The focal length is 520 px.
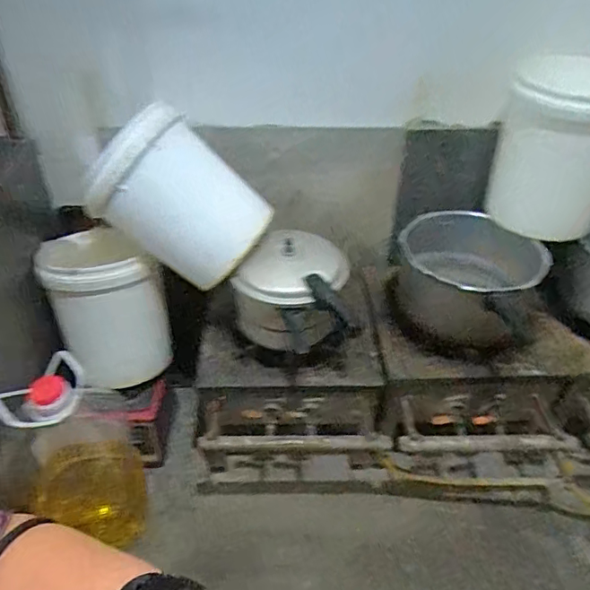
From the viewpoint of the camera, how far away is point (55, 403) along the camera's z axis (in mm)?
1047

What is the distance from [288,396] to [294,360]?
91 mm

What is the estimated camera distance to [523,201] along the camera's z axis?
1.459 meters

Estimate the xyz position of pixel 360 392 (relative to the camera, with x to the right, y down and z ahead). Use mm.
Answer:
(160, 239, 1279)

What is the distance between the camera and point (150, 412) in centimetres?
139.9

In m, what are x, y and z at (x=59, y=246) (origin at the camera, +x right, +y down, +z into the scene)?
(-0.624, -0.129, 1.377)

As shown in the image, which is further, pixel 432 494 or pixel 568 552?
pixel 432 494

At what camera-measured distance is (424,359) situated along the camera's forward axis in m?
1.268

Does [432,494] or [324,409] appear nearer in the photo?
[324,409]

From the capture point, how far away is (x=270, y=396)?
4.178 ft

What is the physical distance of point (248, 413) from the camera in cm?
127.8

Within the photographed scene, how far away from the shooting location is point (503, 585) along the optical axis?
4.265 ft

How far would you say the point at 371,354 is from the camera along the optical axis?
4.227ft

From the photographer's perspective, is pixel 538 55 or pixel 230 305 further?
pixel 538 55

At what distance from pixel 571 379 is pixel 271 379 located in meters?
0.746

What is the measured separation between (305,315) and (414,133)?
0.619 meters

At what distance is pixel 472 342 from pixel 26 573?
1117mm

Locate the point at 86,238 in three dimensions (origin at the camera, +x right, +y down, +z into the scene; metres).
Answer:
(-0.541, -0.148, 1.350)

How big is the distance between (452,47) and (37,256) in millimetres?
1165

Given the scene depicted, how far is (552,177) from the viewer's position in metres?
1.377

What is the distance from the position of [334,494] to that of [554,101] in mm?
1183
